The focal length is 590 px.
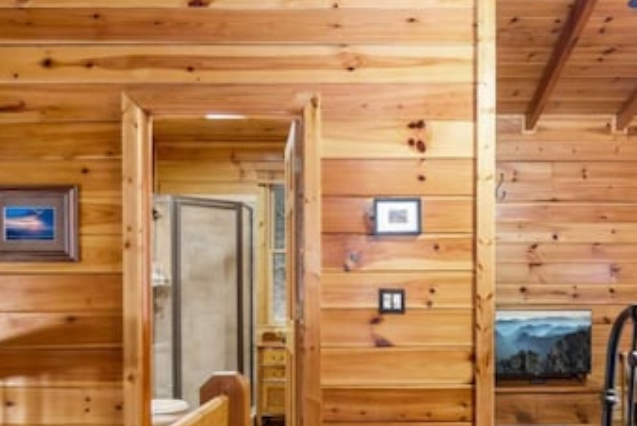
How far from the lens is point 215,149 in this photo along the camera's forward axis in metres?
5.43

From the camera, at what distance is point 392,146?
2.76 metres

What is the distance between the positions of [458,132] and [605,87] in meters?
2.50

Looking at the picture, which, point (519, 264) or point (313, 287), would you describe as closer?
point (313, 287)

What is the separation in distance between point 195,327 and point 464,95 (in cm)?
283

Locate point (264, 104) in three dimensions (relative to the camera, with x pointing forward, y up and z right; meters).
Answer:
(2.83, 0.48, -0.24)

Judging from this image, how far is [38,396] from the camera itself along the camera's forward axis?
2.83m

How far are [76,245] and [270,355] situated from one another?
226 cm

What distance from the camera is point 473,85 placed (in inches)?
108

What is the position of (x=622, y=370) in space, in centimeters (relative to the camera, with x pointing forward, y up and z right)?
(435, -125, 243)

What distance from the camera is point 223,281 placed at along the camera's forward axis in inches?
187

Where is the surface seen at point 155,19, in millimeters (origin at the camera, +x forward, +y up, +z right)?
(2929, 864, -730)

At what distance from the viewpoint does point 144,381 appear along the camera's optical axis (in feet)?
9.04

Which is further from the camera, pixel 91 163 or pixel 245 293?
pixel 245 293

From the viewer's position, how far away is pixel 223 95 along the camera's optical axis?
2862 mm

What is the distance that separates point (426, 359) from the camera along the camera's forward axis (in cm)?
264

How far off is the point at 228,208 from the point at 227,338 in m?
1.04

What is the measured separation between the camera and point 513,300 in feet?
15.9

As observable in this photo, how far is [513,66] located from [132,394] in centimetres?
346

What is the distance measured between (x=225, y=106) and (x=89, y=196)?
76 centimetres

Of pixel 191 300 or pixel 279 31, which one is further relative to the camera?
pixel 191 300
